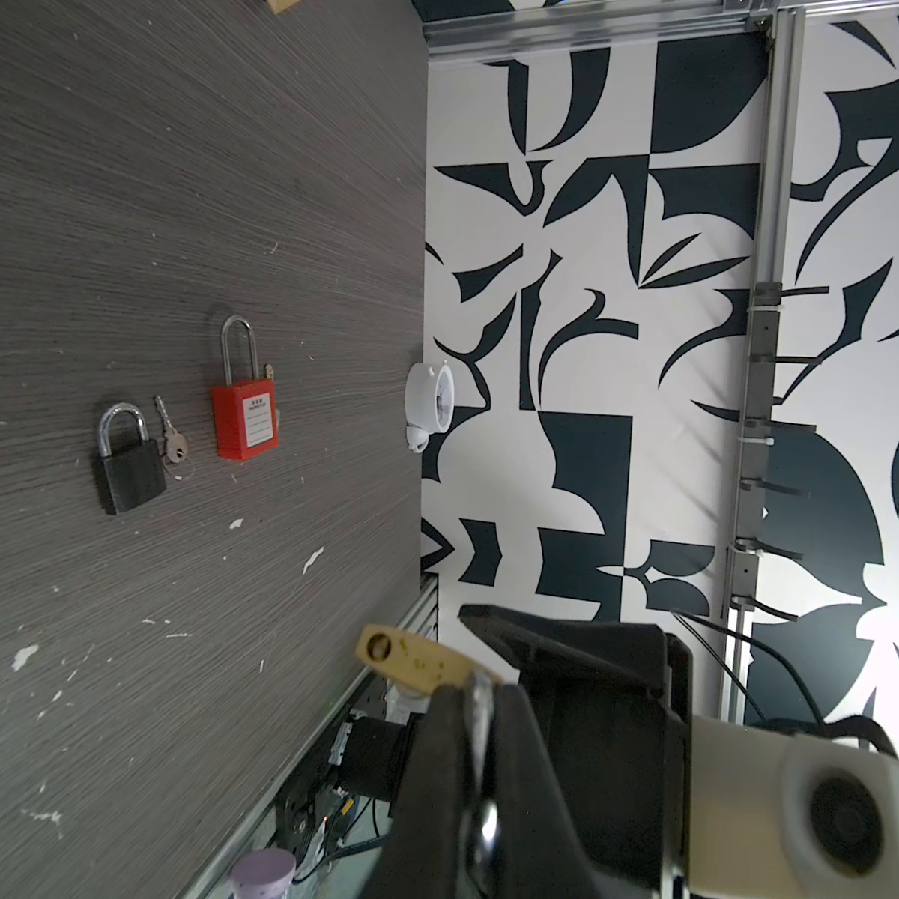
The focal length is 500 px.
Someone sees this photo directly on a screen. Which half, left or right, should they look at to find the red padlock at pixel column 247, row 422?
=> Left
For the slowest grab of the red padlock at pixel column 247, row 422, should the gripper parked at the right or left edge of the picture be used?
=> Right
